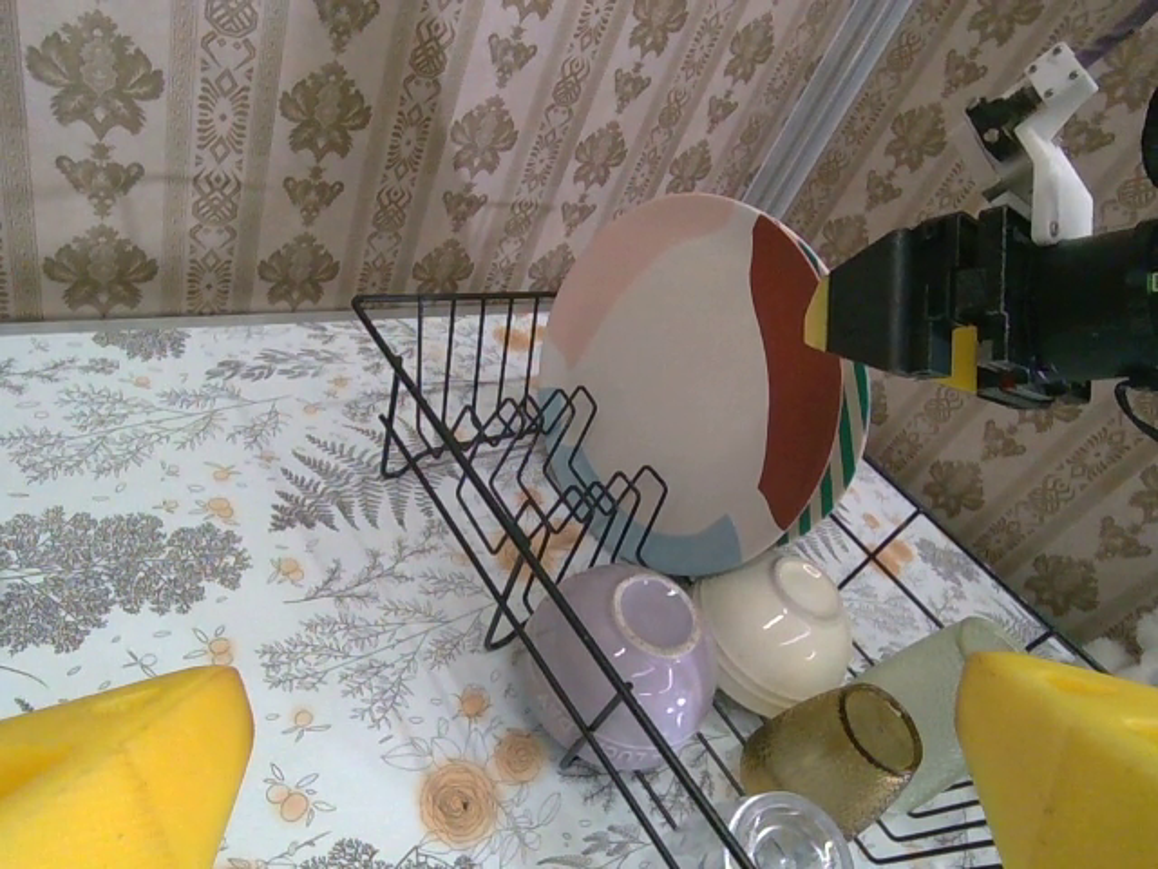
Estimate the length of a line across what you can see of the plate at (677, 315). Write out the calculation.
Actual span ≈ 24.5 cm
Opposite edges: (625, 214), (759, 552)
Span in pixels = sqrt((759 - 625)^2 + (552 - 214)^2) = 364 px
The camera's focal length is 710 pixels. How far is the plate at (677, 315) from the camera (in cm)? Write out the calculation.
Depth = focal length * actual span / span in pixels = 710 * 24.5 / 364 = 47.8 cm
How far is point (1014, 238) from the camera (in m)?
0.263
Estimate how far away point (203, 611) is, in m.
0.373
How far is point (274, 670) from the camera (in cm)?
36.4
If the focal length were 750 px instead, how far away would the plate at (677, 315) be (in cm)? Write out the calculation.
Depth = focal length * actual span / span in pixels = 750 * 24.5 / 364 = 50.5 cm
